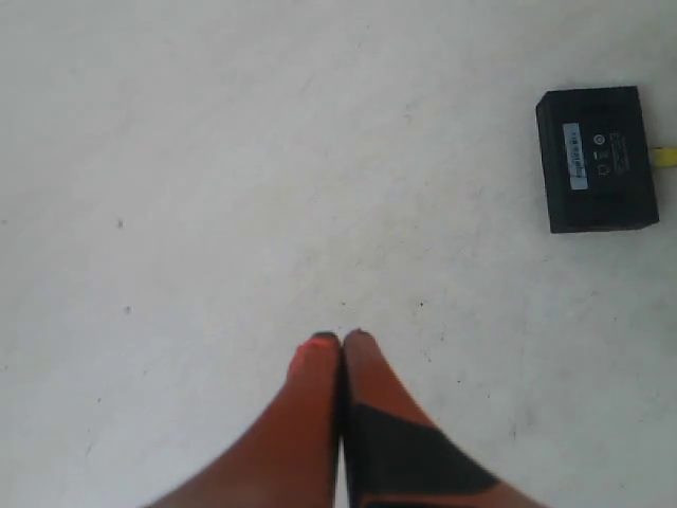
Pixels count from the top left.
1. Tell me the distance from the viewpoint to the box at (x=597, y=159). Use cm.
Roughly 29.9 cm.
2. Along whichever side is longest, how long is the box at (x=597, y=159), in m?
Roughly 0.083 m.
